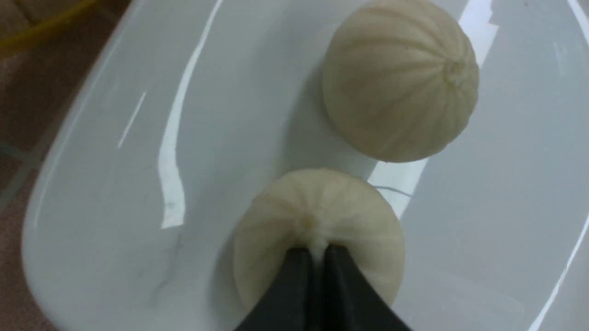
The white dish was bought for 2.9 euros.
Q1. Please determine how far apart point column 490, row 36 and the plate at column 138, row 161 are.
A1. 142 mm

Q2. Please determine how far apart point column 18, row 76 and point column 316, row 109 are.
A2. 85 mm

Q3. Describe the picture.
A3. Two round, cream-coloured, pleated items sit on a shiny white dish, with dark gripper tips at one of them and a brown tiled surface at the left.

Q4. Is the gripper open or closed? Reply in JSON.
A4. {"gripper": "closed"}

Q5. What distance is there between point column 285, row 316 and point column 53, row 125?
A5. 80 mm

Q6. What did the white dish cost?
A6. 2.9 euros

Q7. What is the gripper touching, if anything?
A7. A round, cream-coloured, pleated item

